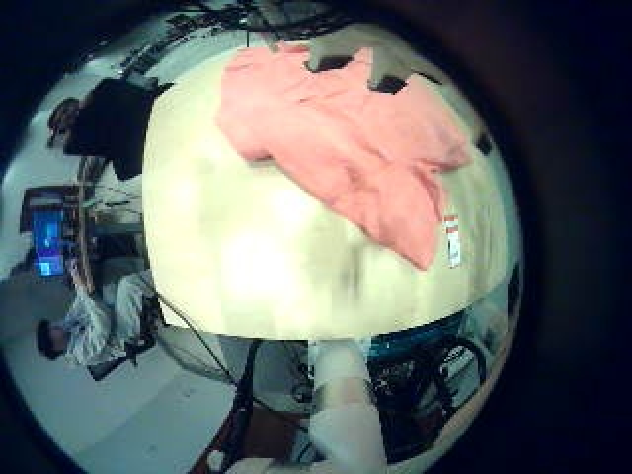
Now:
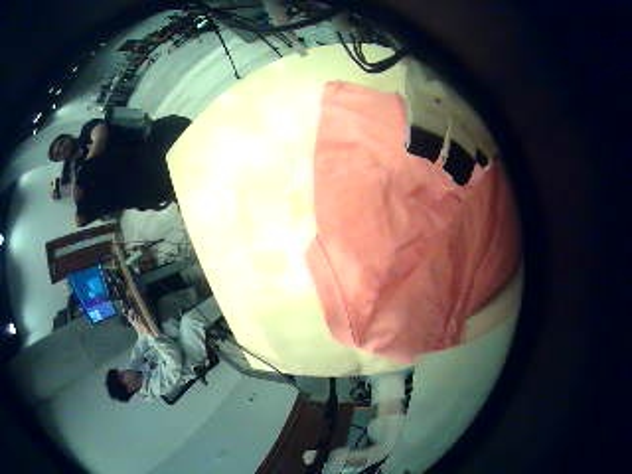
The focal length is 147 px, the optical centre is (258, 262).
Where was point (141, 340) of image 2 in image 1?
[78, 301]
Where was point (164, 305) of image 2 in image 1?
[109, 268]
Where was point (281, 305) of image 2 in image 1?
[200, 214]
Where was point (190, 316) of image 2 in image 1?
[129, 281]
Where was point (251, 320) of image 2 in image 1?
[169, 243]
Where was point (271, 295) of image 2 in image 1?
[193, 202]
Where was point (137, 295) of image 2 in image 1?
[83, 244]
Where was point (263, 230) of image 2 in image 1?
[203, 137]
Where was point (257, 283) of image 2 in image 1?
[183, 191]
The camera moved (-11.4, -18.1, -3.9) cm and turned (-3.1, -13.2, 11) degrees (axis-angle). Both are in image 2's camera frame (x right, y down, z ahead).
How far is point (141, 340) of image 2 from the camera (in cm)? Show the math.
Same point in image 1: (78, 301)
Lens distortion: too large to triangulate
Estimated depth ≈ 99.9 cm
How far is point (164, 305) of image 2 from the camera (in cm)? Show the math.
Same point in image 1: (109, 268)
Lens distortion: too large to triangulate
Estimated depth ≈ 112.4 cm
